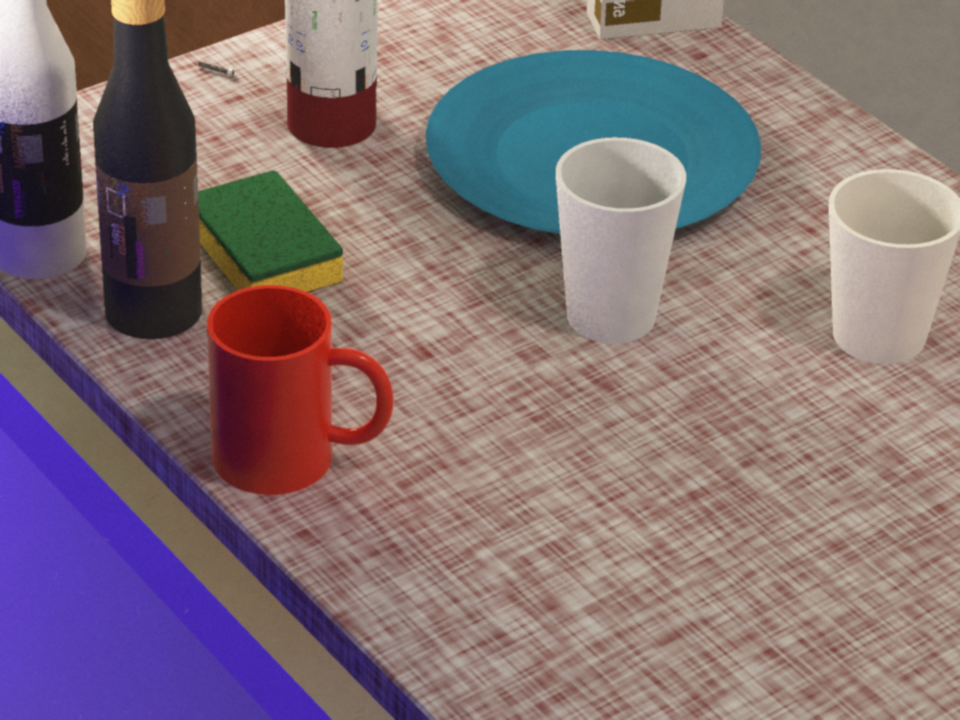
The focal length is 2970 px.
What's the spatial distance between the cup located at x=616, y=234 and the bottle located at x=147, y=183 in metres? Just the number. 0.28
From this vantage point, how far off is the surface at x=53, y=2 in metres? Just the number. 3.27
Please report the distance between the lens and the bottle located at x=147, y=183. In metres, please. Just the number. 1.73
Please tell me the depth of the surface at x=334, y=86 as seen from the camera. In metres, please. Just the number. 1.94
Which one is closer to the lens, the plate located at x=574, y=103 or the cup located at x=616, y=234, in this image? cup
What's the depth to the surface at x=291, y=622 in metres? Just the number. 2.65
